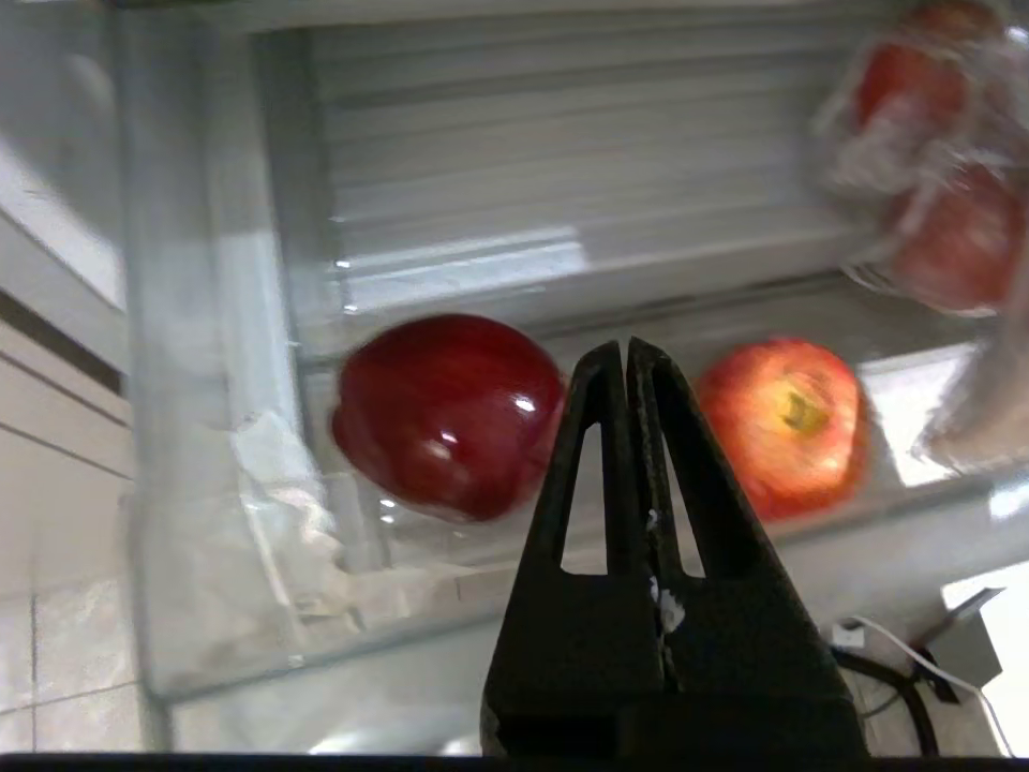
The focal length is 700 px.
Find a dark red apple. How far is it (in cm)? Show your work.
Position in the image: (444, 413)
Opposite edges: (414, 508), (475, 316)
Span in the image = √((475 - 414)² + (508 - 316)²) = 201 px
True span ≈ 7.4 cm
Depth = focal length × true span / span in the image = 700 × 7.4 / 201 = 25.8 cm
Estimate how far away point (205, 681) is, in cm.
17.3
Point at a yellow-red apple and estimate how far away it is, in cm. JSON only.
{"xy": [787, 419], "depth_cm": 25.9}
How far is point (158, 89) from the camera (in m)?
0.263
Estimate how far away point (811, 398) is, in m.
0.263
